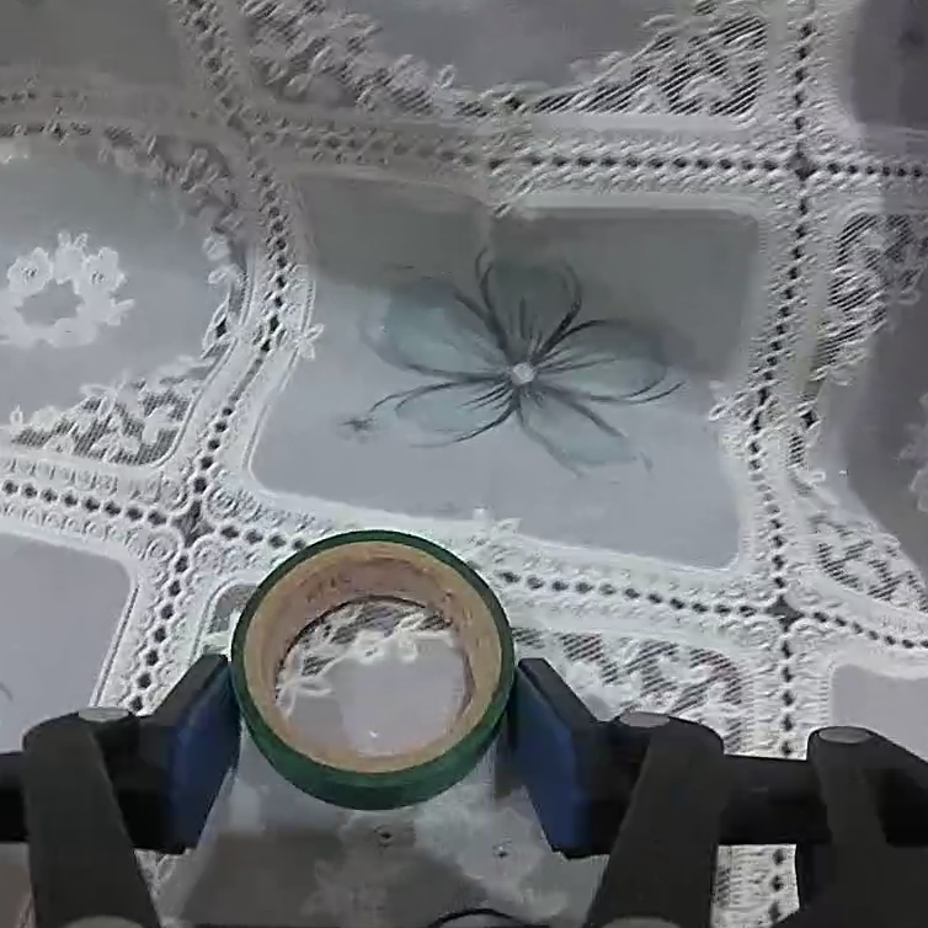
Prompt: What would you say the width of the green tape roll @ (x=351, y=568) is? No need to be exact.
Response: roughly 4 centimetres

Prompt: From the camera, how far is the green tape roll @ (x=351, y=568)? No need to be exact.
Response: I'd say 16 centimetres.

